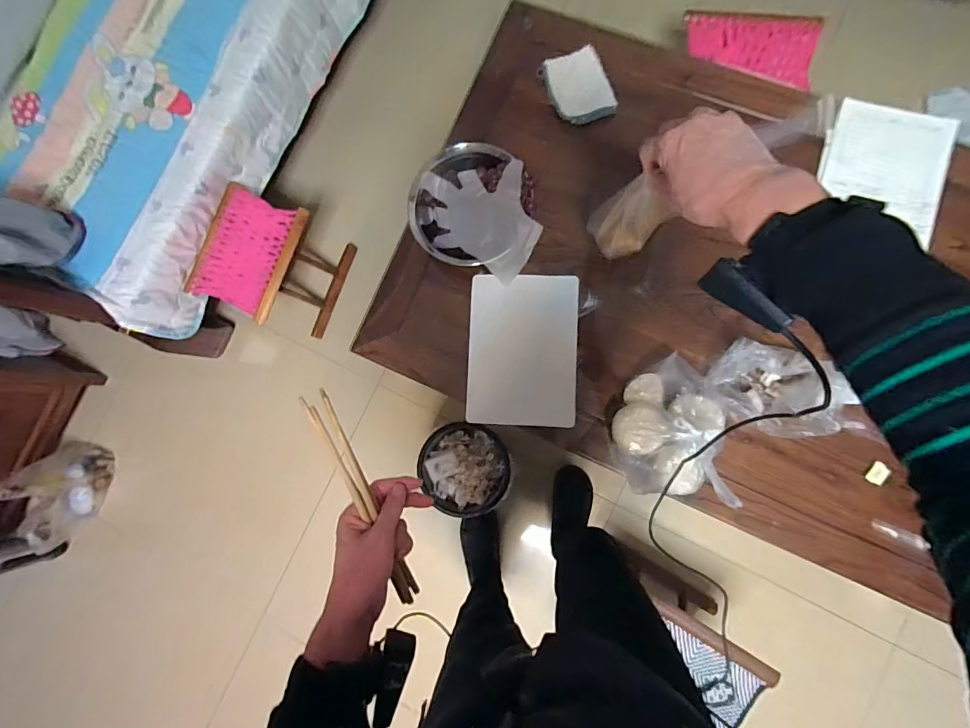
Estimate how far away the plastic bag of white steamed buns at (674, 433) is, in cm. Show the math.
Opposite edges: (675, 352), (675, 496)
True size ≈ 23.5 cm
Size in pixels = 496 - 352 = 144 px
Focal length ≈ 440 px
Depth = focal length * true size / size in pixels = 440 * 23.5 / 144 = 71.8 cm
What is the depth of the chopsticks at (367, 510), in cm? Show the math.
Opposite edges: (314, 406), (413, 603)
True size ≈ 21.8 cm
Size in pixels = sqrt((413 - 314)^2 + (603 - 406)^2) = 220 px
Depth = focal length * true size / size in pixels = 440 * 21.8 / 220 = 43.6 cm
